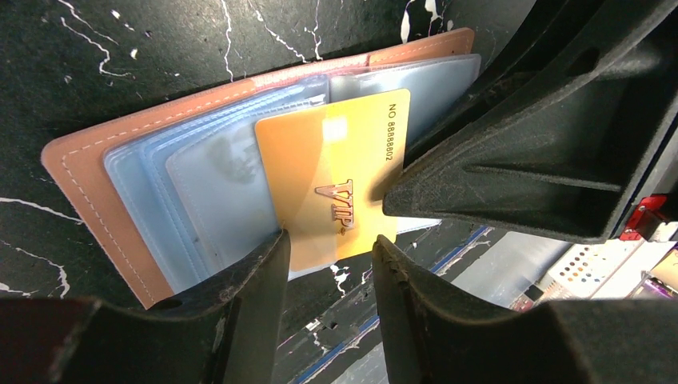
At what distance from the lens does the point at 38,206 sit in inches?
3.68

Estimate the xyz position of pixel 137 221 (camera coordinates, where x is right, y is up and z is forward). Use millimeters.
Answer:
(-58, -8, 102)

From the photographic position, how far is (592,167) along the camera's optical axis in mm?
122

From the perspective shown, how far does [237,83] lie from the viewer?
0.105m

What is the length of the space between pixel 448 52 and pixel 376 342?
26.8 centimetres

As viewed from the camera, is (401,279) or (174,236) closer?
(401,279)

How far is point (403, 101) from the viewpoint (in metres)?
0.126

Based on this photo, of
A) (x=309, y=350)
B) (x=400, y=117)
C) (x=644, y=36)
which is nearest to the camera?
(x=644, y=36)

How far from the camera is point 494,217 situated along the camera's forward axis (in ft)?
0.445

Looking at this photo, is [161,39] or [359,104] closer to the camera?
[161,39]

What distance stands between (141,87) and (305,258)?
97 mm

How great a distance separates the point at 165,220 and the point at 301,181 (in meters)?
0.049

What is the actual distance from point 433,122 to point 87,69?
120 millimetres

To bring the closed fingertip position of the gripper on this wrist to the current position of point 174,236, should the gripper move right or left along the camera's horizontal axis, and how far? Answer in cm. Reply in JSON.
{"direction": "left", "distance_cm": 4.9}

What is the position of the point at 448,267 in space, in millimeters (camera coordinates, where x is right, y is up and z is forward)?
(108, -67, 321)

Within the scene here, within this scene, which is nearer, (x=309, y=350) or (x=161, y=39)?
(x=161, y=39)

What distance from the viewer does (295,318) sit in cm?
21.2

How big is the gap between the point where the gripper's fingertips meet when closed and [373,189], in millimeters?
28

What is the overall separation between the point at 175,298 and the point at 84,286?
0.203 feet

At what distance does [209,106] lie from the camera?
0.102 metres

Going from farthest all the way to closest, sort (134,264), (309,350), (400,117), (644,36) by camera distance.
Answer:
(309,350) → (400,117) → (134,264) → (644,36)

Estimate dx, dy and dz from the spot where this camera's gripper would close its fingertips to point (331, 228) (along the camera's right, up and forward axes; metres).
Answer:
(0.002, 0.003, 0.005)

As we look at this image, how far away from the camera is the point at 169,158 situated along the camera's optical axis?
0.098 m

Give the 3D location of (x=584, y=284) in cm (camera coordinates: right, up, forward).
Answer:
(49.3, -17.4, 66.8)

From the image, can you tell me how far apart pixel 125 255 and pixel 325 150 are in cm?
7.4

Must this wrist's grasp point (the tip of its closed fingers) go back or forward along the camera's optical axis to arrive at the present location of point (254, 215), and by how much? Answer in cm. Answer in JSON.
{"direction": "back", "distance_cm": 1.9}

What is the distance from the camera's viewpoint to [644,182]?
0.111m
